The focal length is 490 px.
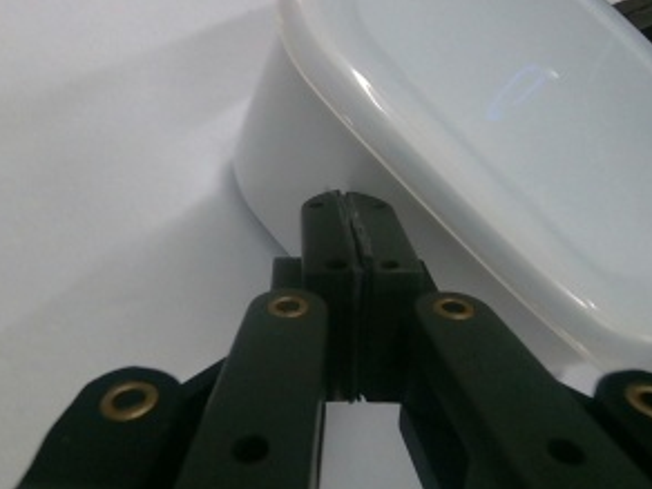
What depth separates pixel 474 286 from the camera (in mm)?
97

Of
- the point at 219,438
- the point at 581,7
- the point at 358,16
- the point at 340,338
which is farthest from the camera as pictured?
the point at 581,7

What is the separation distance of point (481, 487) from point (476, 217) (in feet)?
0.165

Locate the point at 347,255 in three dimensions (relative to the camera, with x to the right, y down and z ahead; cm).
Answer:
(0.3, 0.2, 8.2)

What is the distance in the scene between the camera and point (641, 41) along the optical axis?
15.8cm

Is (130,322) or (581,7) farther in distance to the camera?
(581,7)

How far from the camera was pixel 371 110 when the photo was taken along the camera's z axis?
0.301 feet

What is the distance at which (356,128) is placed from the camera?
0.308 feet

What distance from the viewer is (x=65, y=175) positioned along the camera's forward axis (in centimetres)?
12.6

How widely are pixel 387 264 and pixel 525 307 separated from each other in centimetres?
3.5

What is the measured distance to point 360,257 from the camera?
0.268ft

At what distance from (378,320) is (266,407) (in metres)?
0.030

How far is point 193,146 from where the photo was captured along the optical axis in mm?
147

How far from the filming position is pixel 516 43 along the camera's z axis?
12.6 centimetres

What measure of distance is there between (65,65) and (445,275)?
0.125 m

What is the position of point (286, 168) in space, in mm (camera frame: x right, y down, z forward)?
(-10, -19, 120)

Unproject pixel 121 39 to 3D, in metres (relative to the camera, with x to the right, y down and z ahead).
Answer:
(-0.066, -0.067, 0.155)

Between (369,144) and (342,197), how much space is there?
14 millimetres

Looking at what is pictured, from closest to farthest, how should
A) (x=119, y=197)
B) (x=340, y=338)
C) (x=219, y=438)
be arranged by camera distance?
(x=219, y=438)
(x=340, y=338)
(x=119, y=197)

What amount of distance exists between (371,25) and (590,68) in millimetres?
73

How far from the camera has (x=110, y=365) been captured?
4.29 inches

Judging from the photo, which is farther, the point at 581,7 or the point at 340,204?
the point at 581,7

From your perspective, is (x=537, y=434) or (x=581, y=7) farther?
(x=581, y=7)
